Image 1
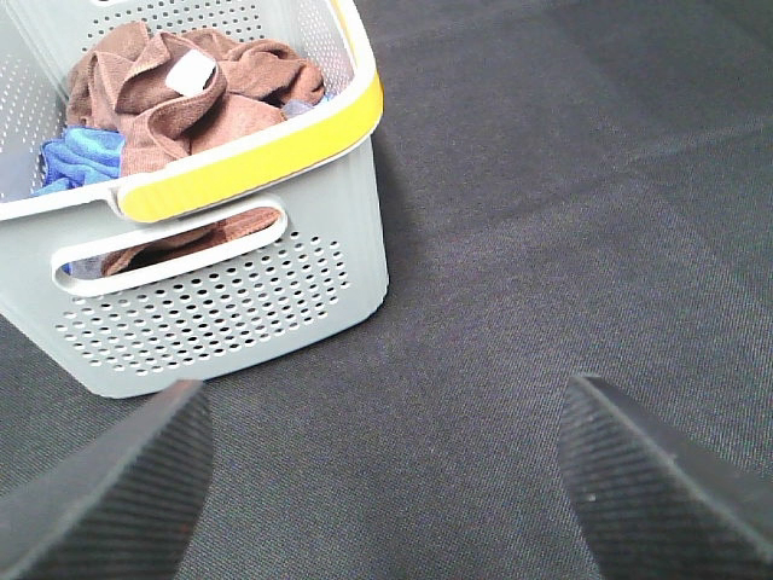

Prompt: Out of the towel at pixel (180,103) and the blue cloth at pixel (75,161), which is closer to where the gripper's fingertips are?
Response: towel

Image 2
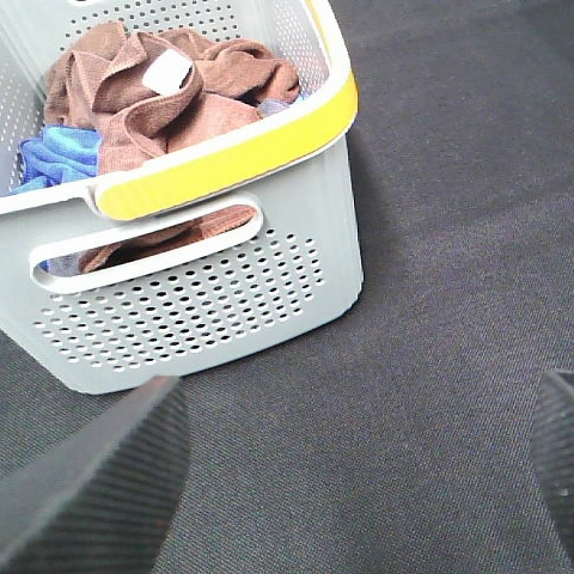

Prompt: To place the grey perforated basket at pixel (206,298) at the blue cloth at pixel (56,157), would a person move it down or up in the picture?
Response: up

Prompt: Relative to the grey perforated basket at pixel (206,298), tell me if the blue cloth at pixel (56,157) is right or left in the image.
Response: left

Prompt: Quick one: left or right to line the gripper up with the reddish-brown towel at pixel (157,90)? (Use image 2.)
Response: left

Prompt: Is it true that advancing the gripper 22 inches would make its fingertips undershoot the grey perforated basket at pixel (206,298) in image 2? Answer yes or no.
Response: no

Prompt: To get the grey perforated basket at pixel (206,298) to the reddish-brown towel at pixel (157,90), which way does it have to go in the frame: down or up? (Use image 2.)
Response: up

